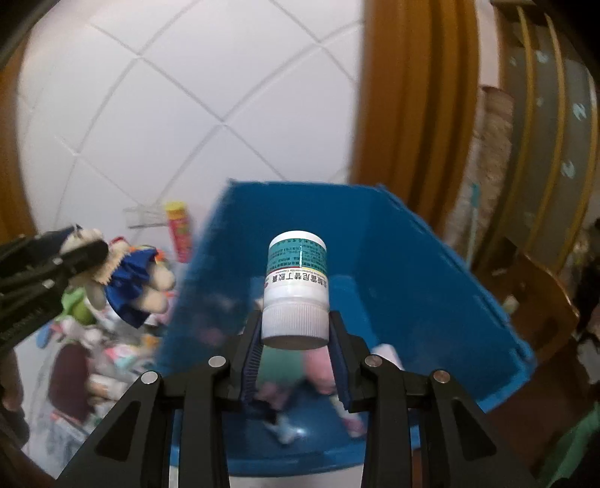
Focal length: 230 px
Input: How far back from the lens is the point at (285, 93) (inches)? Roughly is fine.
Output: 24 in
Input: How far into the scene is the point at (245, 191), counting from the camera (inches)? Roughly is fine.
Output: 22 in
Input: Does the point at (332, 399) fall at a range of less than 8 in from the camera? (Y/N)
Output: N
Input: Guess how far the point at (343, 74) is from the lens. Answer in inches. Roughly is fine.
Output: 23 in
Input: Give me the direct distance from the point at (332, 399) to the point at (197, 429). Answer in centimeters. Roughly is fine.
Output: 45 cm
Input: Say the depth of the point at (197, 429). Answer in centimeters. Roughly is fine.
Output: 4 cm
